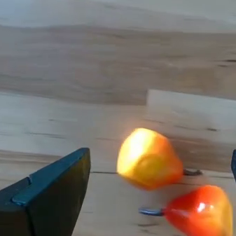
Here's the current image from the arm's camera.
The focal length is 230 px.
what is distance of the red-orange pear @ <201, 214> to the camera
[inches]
4.2 in
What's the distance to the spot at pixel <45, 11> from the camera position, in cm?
12.5 cm
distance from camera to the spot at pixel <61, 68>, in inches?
5.0 in
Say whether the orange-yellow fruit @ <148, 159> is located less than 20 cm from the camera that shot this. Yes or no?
Yes
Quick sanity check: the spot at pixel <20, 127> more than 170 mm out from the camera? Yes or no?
No
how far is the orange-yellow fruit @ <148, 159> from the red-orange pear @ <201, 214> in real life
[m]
0.040 m
